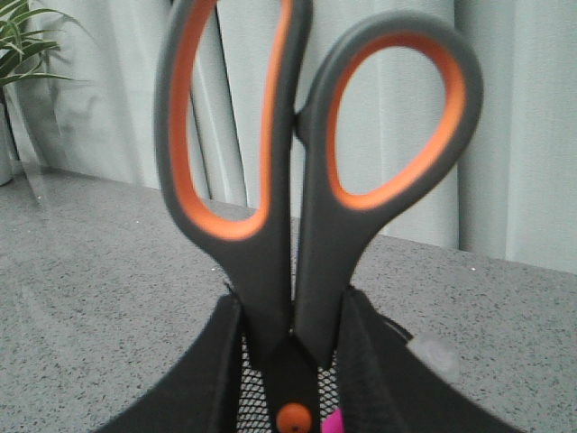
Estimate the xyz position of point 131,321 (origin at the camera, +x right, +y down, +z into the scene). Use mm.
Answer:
(-128, 91, 353)

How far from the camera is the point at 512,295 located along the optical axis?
1.150ft

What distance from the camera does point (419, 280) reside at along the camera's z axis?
1.246 ft

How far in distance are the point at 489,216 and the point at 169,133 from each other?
38.3cm

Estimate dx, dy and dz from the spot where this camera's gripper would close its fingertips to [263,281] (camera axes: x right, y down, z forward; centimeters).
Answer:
(-0.8, -1.3, -0.8)

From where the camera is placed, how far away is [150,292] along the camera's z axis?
394 mm

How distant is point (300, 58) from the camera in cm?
10.9

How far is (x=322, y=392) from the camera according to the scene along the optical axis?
22.6 cm

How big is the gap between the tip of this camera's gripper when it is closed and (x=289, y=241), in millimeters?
23

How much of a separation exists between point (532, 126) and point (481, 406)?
0.746 ft

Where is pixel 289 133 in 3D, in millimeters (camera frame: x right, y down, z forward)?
(-1, -19, 113)

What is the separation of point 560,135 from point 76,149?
0.73 metres

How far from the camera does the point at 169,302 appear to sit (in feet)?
1.23

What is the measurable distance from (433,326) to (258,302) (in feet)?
0.81

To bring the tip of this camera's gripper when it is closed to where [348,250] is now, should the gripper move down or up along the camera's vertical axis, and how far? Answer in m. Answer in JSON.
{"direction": "up", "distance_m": 0.020}

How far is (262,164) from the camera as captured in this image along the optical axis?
11.5cm

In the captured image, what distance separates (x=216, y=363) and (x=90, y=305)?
0.34 meters

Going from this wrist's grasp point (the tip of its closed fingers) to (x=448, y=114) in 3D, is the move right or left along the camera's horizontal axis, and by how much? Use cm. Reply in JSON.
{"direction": "right", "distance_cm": 4.3}

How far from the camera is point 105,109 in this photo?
696 millimetres

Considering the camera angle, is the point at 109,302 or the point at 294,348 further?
the point at 109,302

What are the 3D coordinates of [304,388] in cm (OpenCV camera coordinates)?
(0.3, 5.0, 12.2)

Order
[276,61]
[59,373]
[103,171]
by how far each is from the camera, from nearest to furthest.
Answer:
[276,61] → [59,373] → [103,171]

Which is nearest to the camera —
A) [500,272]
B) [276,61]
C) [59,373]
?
[276,61]

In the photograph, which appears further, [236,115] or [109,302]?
[236,115]

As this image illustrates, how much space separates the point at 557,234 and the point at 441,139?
32.4 cm

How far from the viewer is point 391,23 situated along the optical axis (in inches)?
4.37

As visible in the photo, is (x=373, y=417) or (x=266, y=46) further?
(x=266, y=46)
